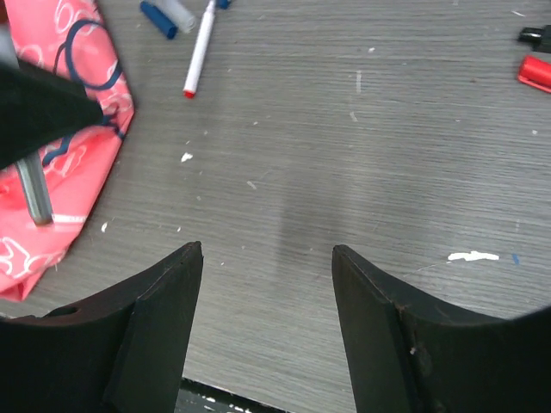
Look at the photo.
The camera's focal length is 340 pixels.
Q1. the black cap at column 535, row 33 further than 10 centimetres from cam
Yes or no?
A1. Yes

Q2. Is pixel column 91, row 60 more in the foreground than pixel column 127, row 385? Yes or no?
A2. No

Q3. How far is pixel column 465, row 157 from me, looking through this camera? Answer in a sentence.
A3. The range from the camera to pixel column 465, row 157 is 23.5 centimetres.

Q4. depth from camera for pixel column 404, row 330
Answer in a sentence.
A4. Measured from the camera, pixel column 404, row 330 is 7.1 centimetres away.

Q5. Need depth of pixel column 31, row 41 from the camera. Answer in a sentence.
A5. Looking through the camera, pixel column 31, row 41 is about 29.9 centimetres away.

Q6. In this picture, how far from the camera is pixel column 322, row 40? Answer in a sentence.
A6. From where the picture was taken, pixel column 322, row 40 is about 26.1 centimetres away.

